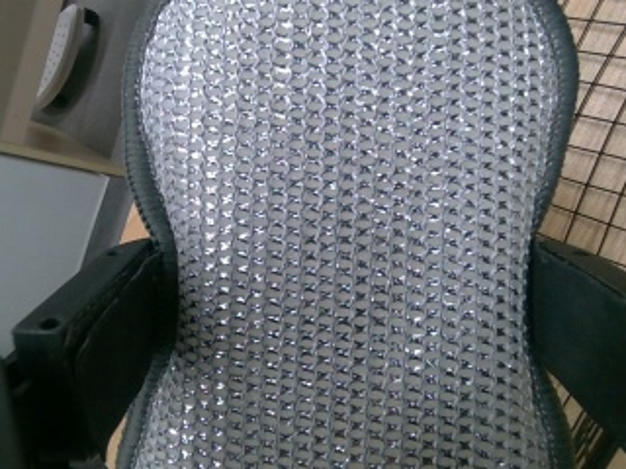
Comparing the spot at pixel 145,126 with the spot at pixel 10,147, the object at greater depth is the spot at pixel 10,147.
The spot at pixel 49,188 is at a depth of 1127 millimeters.
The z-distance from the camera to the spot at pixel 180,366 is 81 millimeters.
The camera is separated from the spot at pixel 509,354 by 83 millimeters.
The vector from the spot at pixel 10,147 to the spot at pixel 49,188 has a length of 148 millimeters.
